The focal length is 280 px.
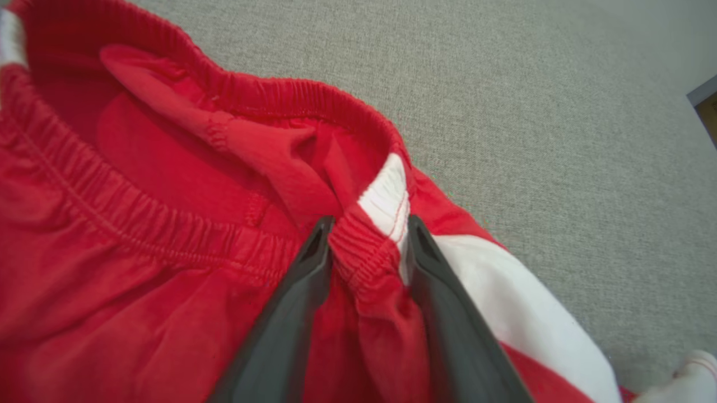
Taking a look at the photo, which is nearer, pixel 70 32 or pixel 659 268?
pixel 70 32

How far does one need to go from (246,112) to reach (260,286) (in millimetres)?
82

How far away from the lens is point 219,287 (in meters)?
0.10

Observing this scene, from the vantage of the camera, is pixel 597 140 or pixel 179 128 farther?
pixel 597 140

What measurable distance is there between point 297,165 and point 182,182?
51 mm

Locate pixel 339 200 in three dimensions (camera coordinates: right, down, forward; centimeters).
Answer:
(-0.8, 0.0, 11.5)

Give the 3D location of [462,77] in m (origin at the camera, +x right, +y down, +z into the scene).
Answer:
(0.063, -0.074, 0.166)

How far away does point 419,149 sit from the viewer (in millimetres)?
138

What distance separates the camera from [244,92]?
129 millimetres

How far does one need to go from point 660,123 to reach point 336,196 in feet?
0.80

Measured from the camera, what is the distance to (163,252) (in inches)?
4.04

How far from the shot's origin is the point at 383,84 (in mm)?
152

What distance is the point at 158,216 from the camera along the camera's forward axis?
0.10 meters

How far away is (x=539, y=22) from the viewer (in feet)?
0.70

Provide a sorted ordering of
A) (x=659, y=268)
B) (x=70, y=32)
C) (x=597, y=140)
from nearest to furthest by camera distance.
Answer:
1. (x=70, y=32)
2. (x=659, y=268)
3. (x=597, y=140)

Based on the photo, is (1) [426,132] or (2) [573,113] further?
(2) [573,113]

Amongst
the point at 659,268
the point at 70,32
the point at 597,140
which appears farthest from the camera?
the point at 597,140

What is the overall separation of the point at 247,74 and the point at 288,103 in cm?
2.3

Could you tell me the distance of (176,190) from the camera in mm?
114

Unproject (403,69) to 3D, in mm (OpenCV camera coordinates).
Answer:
(26, -76, 159)

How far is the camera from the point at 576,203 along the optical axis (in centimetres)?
14.4

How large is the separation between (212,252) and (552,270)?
150 mm

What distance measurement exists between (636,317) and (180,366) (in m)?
0.19
